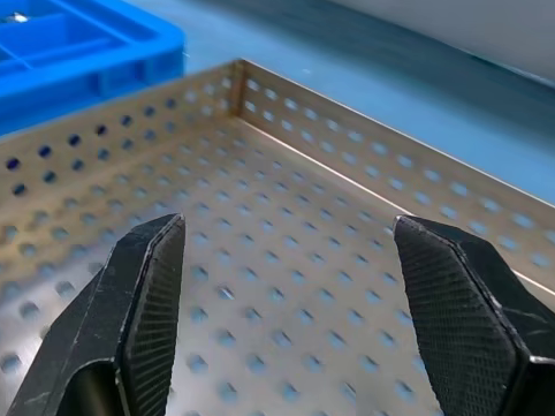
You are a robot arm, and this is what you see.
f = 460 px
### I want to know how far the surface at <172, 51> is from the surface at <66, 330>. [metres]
0.194 m.

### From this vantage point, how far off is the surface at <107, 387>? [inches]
2.3 in.

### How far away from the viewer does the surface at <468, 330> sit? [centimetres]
7.4 cm.

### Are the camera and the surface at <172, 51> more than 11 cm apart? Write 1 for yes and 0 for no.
1

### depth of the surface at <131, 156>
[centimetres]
23.9 cm.

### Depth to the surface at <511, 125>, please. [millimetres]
336 mm.

